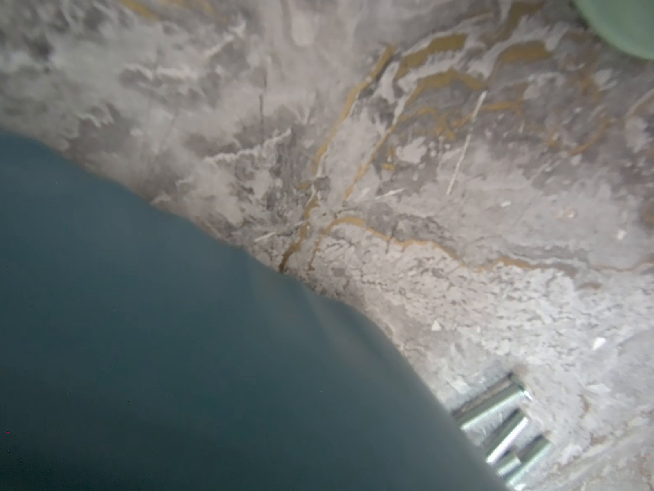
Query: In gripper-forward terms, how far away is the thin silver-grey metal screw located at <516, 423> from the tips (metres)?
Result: 0.013
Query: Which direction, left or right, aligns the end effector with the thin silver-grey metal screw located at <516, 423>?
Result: right
